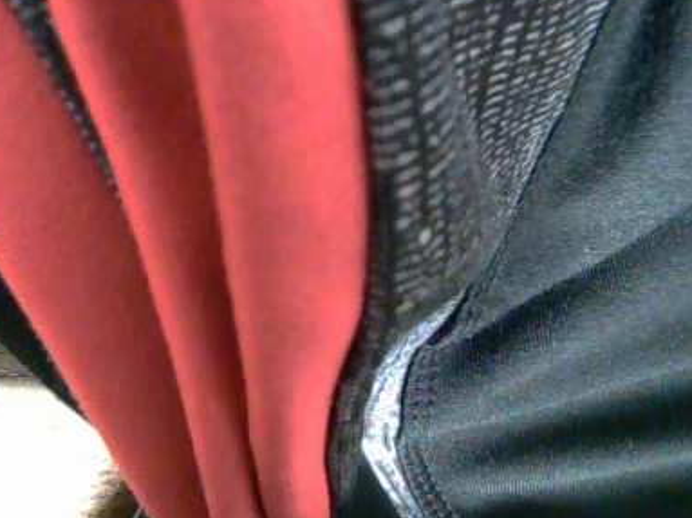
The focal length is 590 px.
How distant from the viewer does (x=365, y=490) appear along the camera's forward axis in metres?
0.070

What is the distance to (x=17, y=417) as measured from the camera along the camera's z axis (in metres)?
0.084

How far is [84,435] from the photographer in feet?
0.301

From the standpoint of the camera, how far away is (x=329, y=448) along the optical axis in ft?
0.234

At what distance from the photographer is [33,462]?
8.9cm

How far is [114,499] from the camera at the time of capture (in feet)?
0.330

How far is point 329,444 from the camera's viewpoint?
0.071 metres

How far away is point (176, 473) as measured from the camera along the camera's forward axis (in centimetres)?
7.1

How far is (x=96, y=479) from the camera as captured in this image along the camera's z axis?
97 millimetres
